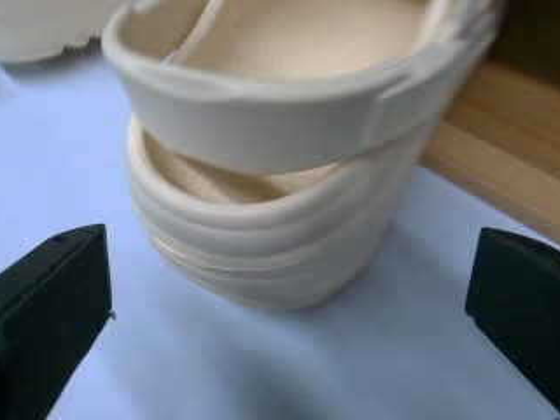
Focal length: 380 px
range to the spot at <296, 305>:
14 centimeters
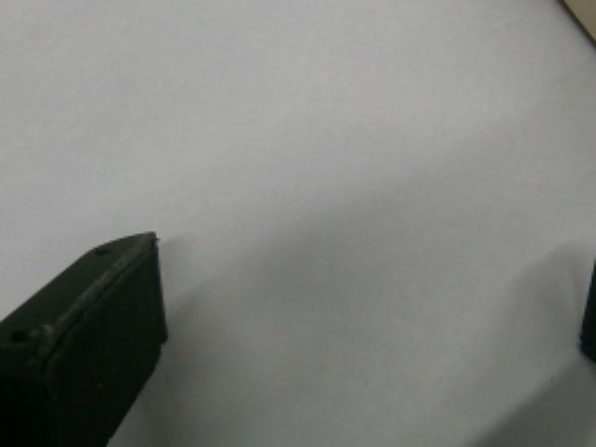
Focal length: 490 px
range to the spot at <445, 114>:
14 centimeters
